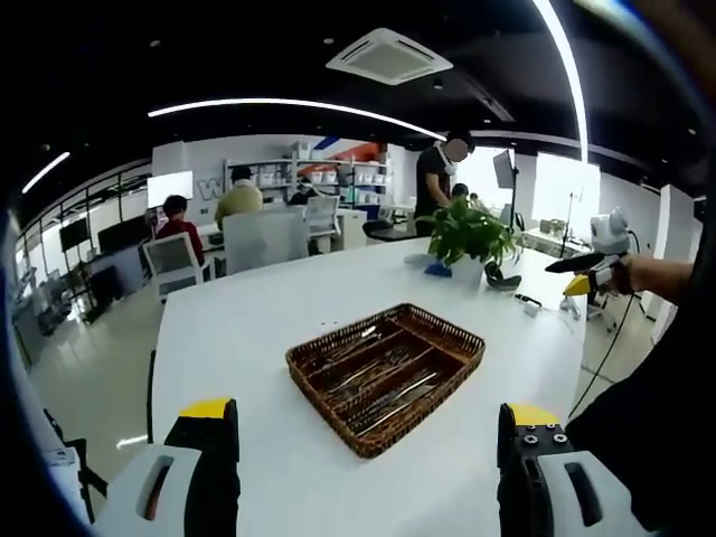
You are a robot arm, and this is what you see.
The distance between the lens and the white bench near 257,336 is 54.0 cm.
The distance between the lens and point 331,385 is 40.8 cm.
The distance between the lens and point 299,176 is 420.9 cm.
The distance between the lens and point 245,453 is 25.2 cm.
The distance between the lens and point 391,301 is 74.6 cm.
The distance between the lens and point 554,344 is 51.9 cm.
